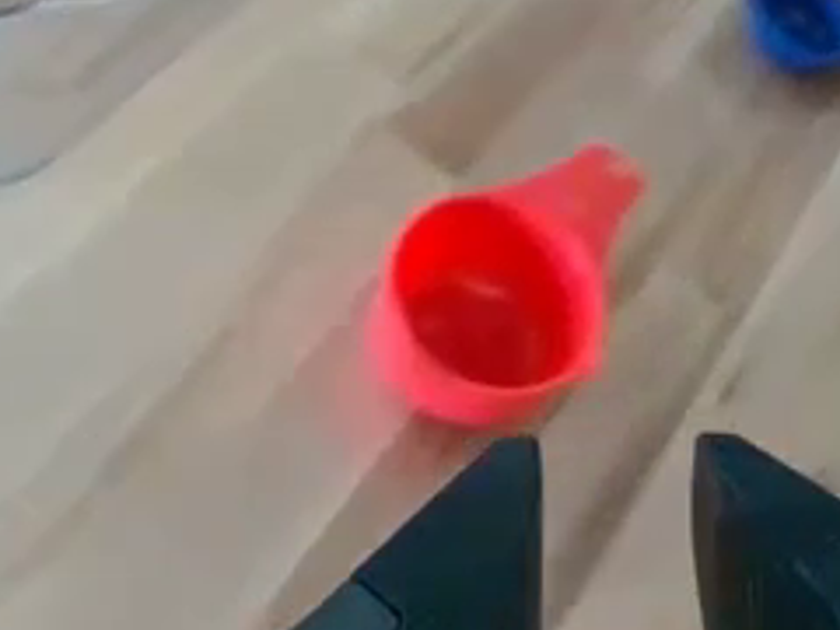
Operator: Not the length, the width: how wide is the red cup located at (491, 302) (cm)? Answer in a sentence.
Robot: Measured across, the red cup located at (491, 302) comes to 7.9 centimetres.
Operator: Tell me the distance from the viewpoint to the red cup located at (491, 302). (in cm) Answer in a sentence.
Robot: Looking through the camera, the red cup located at (491, 302) is about 44.5 centimetres away.
